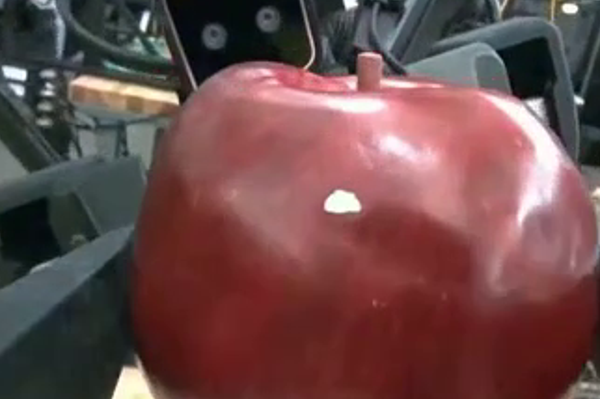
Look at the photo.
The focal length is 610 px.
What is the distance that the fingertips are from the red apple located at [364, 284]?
Approx. 0.033 m
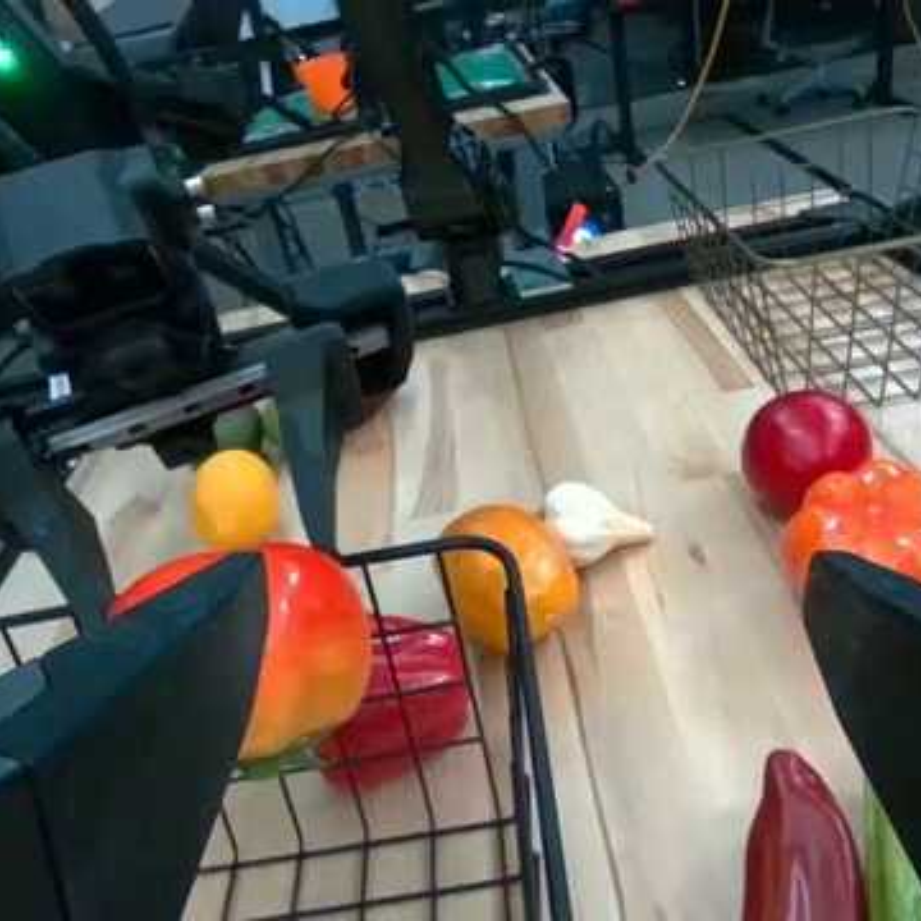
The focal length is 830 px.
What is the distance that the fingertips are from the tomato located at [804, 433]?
Approx. 0.370 m
